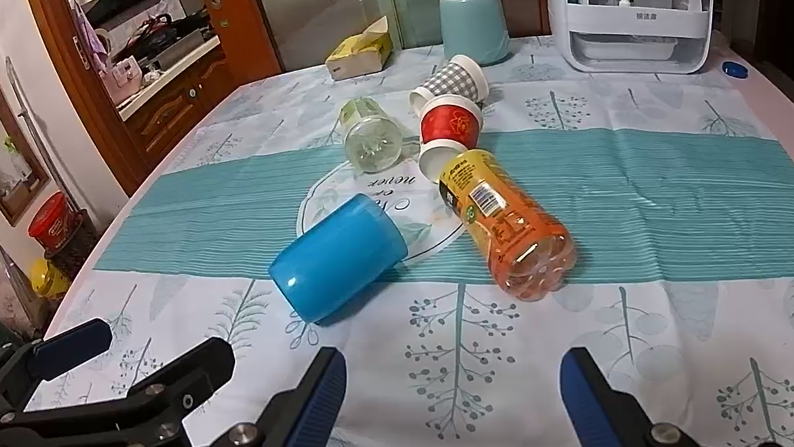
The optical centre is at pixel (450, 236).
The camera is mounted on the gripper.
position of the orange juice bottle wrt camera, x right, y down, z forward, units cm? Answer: (4.7, 0.0, 26.0)
